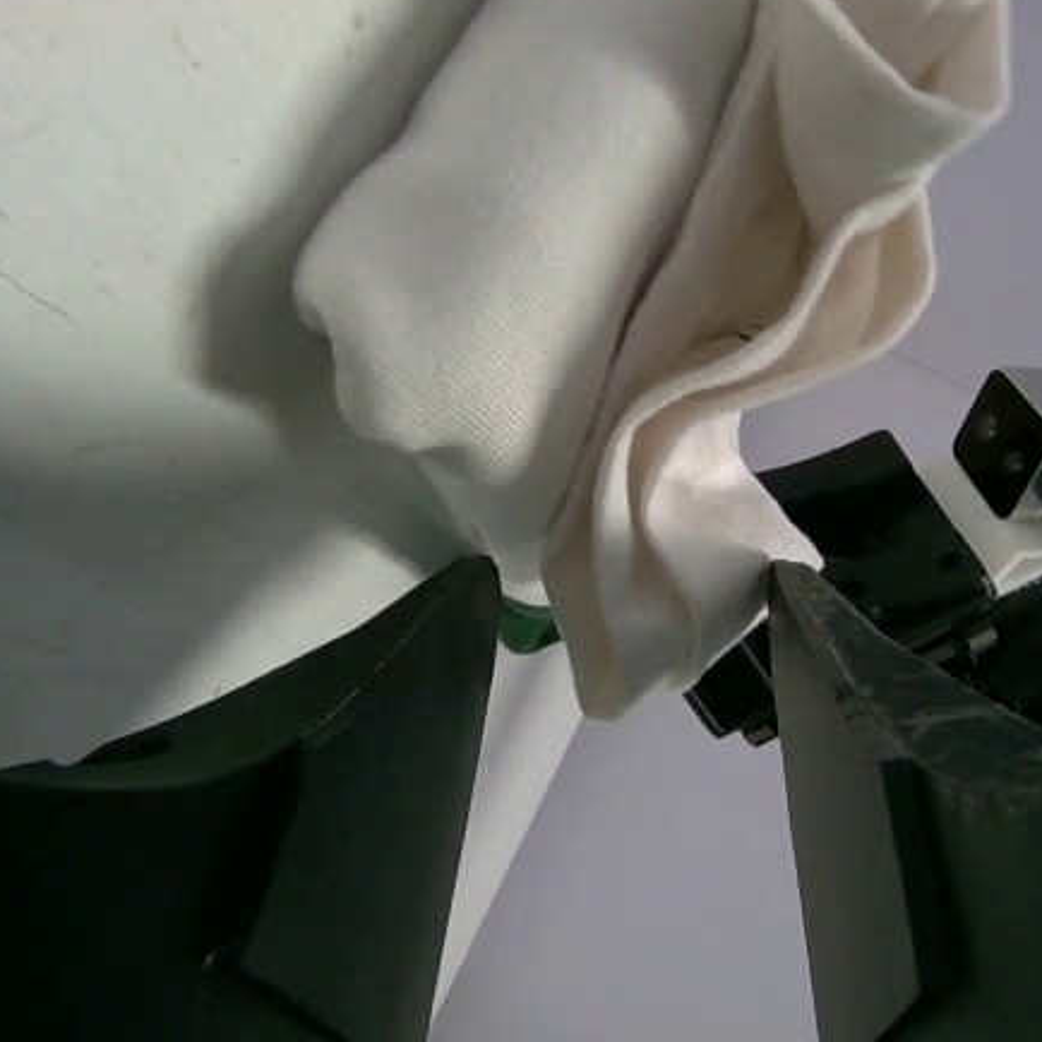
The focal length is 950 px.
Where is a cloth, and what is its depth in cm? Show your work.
Location: (599, 260)
Edge pixels: (456, 52), (870, 356)
Size in the image = √((870 − 456)² + (356 − 52)²) = 514 px
Actual size ≈ 6.7 cm
Distance = focal length × actual size / size in the image = 950 × 6.7 / 514 = 12.4 cm
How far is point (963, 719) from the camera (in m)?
0.083
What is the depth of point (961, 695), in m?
0.091
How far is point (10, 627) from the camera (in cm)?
9.7
